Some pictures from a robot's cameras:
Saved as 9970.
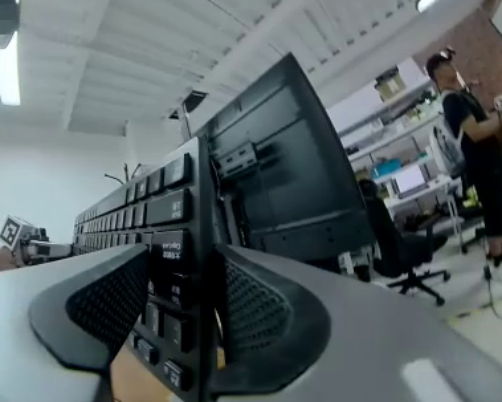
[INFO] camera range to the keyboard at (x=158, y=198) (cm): 10.7
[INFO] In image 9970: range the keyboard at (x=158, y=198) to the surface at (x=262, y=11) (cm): 225.1
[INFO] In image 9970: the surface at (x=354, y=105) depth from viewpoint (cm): 293.9
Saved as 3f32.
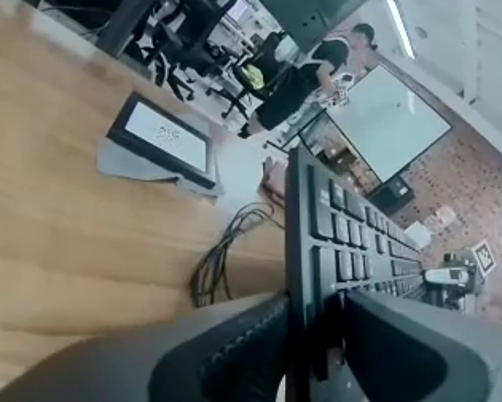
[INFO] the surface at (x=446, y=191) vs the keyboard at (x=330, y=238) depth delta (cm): 231.4
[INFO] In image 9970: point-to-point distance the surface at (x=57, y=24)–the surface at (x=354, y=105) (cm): 384.8
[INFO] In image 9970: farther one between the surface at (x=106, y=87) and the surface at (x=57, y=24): surface at (x=106, y=87)
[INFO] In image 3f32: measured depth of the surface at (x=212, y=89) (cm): 259.7
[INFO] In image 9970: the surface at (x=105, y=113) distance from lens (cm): 193.0
